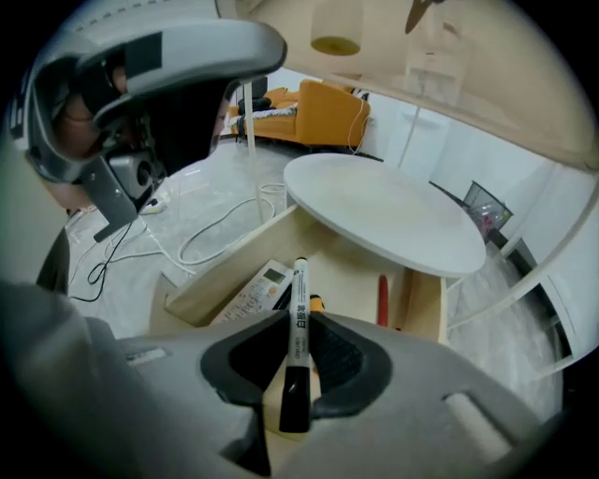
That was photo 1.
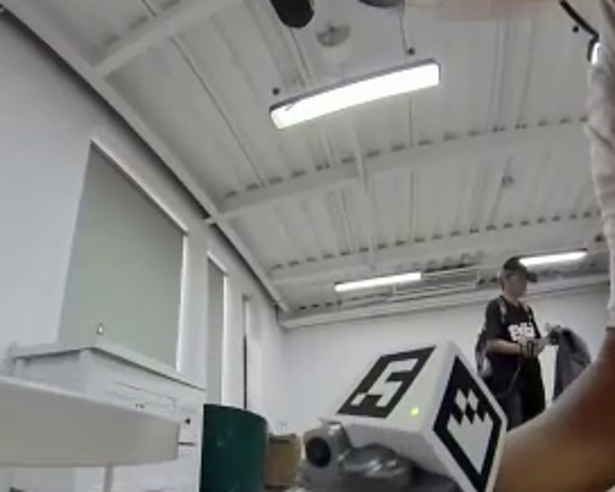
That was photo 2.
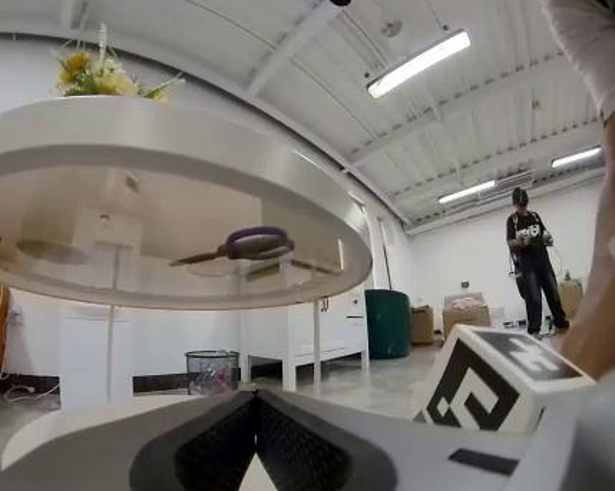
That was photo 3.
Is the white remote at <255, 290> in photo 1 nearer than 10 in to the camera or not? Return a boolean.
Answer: true
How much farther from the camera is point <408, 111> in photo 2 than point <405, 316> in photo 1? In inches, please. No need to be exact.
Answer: 122 in
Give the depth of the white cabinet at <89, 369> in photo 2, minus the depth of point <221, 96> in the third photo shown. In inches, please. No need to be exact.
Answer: -45 in
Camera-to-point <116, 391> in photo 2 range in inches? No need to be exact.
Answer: 43 in
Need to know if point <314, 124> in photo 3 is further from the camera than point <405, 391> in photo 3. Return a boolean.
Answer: true
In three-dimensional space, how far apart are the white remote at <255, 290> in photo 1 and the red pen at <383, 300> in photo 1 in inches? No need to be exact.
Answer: 7 in
